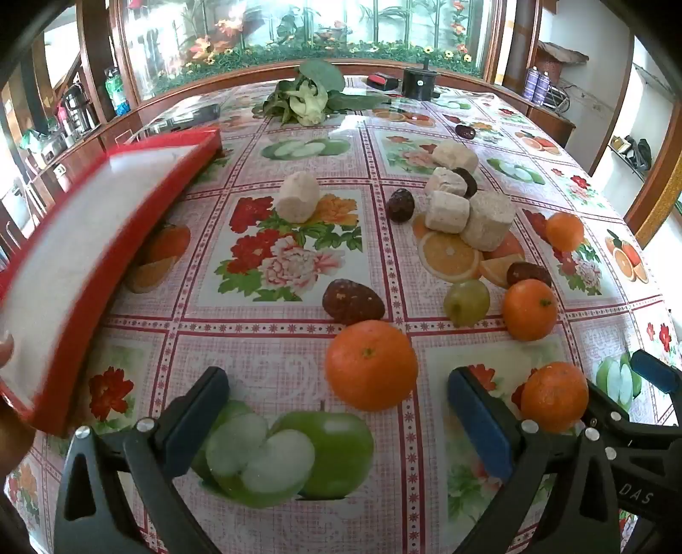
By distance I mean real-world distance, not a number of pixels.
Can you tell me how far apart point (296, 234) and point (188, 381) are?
0.106 m

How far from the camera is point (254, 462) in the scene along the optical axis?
0.294 ft

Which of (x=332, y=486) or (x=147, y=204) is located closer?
(x=332, y=486)

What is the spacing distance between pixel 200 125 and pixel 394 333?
419mm

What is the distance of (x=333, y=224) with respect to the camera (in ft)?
0.538

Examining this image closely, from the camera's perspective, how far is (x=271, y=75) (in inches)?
31.99

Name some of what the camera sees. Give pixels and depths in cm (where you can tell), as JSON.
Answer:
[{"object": "red tray", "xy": [85, 255]}, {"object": "black holder", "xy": [420, 83], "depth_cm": 32.7}, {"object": "green grape", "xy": [466, 302], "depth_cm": 11.4}]

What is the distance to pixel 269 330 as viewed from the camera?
12.4 centimetres

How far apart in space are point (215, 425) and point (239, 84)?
1.279 meters

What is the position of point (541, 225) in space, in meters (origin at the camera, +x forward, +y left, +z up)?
(0.174, -0.181, 0.060)

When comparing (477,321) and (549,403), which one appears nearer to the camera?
(549,403)

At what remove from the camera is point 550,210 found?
18.7 centimetres

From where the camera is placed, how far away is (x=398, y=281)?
14.0 centimetres

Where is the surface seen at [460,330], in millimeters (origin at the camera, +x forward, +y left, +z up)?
(124, -64, -19)

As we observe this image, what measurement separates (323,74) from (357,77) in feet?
0.674

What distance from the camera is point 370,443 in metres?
0.095

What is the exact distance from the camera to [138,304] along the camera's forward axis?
13.1cm
